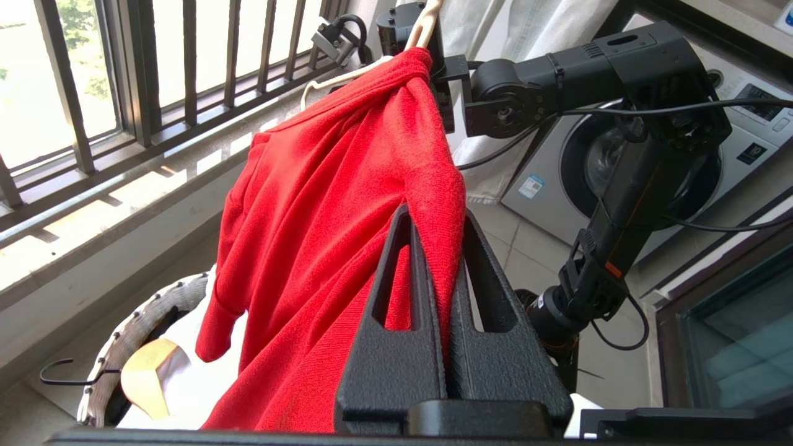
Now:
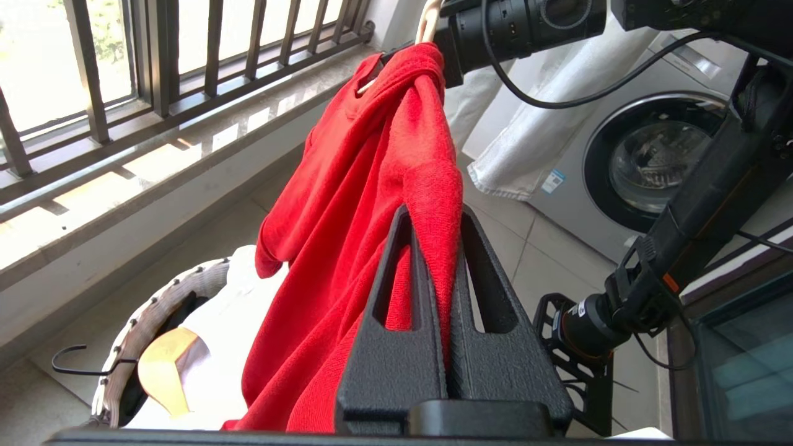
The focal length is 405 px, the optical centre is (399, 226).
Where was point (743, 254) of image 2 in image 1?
[720, 246]
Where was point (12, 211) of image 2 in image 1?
[5, 240]
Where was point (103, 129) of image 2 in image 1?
[88, 161]
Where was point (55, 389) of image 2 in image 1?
[50, 410]
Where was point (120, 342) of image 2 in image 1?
[104, 354]
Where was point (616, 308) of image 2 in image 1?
[570, 297]
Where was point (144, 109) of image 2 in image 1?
[128, 141]
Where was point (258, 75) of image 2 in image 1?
[236, 104]
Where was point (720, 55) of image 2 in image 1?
hidden
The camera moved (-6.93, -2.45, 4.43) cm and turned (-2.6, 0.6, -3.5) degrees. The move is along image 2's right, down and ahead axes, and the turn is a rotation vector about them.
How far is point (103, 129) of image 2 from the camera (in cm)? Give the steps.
Match in image 1: (88, 161)
Lens distortion: small
Without the rotation = (88, 161) rotated by (2.6, -0.6, 3.5) degrees = (83, 122)
Shift in x = 83 − 103 = -20 px
Pixels from centre = 83 − 399 = -316 px
Depth = (focal length × move right − pixels from centre × move ahead) / shift = (405 × (-6.93) − (-316) × 4.43) / (-20) = (-2806.65 − (-1399.88)) / (-20) = -1406.77 / (-20) = 70.3 cm
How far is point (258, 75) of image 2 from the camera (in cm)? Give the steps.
Match in image 1: (236, 104)
Lens distortion: small
Without the rotation = (236, 104) rotated by (2.6, -0.6, 3.5) degrees = (237, 73)
Shift in x = 237 − 258 = -21 px
Pixels from centre = 237 − 399 = -162 px
Depth = (focal length × move right − pixels from centre × move ahead) / shift = (405 × (-6.93) − (-162) × 4.43) / (-21) = (-2806.65 − (-717.66)) / (-21) = -2088.99 / (-21) = 99.5 cm
